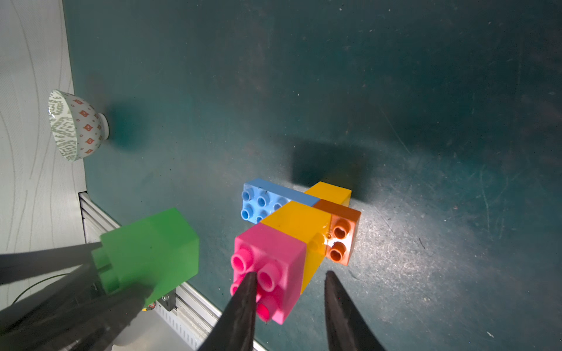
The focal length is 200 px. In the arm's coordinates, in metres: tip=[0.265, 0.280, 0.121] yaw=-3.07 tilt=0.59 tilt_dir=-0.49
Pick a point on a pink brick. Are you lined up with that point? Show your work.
Pink brick: pixel (270, 252)
Going straight down, the gripper lands at: (286, 284)
Offset right in the image ≈ -0.005 m
Offset up in the image ≈ 0.016 m
Image right, in the arm's axes = (cos(yaw), sin(yaw)) = (cos(-3.07), sin(-3.07)) = (-0.997, -0.072)
Image up, in the arm's axes = (-sin(yaw), cos(yaw)) = (0.072, -0.997)
Move = offset right × image right + offset up × image up = -0.005 × (-0.997, -0.072) + 0.016 × (0.072, -0.997) = (0.006, -0.016) m
Target = tip + move = (0.265, 0.280) + (0.006, -0.016) = (0.271, 0.264) m
Length of the move = √(0.006² + (-0.016)²) = 0.017 m
Lined up (within 0.02 m)? 0.017 < 0.02, so yes
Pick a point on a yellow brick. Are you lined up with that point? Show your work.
Yellow brick: pixel (330, 193)
Going straight down, the gripper lands at: (286, 284)
Offset right in the image ≈ -0.005 m, after correcting for the viewing angle (in raw pixels, the point is right of the landing spot)
Offset up in the image ≈ 0.021 m
Image right, in the arm's axes = (cos(yaw), sin(yaw)) = (cos(-3.07), sin(-3.07)) = (-0.997, -0.072)
Image up, in the arm's axes = (-sin(yaw), cos(yaw)) = (0.072, -0.997)
Move = offset right × image right + offset up × image up = -0.005 × (-0.997, -0.072) + 0.021 × (0.072, -0.997) = (0.006, -0.021) m
Target = tip + move = (0.265, 0.280) + (0.006, -0.021) = (0.271, 0.259) m
Length of the move = √(0.006² + (-0.021)²) = 0.022 m
Lined up (within 0.02 m)? 0.022 ≥ 0.02, so no
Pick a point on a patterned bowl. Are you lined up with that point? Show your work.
Patterned bowl: pixel (79, 126)
Going straight down, the gripper lands at: (286, 284)
Offset right in the image ≈ -0.432 m
Offset up in the image ≈ 0.081 m
Image right, in the arm's axes = (cos(yaw), sin(yaw)) = (cos(-3.07), sin(-3.07)) = (-0.997, -0.072)
Image up, in the arm's axes = (-sin(yaw), cos(yaw)) = (0.072, -0.997)
Move = offset right × image right + offset up × image up = -0.432 × (-0.997, -0.072) + 0.081 × (0.072, -0.997) = (0.437, -0.050) m
Target = tip + move = (0.265, 0.280) + (0.437, -0.050) = (0.702, 0.230) m
Length of the move = √(0.437² + (-0.050)²) = 0.440 m
Lined up (within 0.02 m)? 0.440 ≥ 0.02, so no
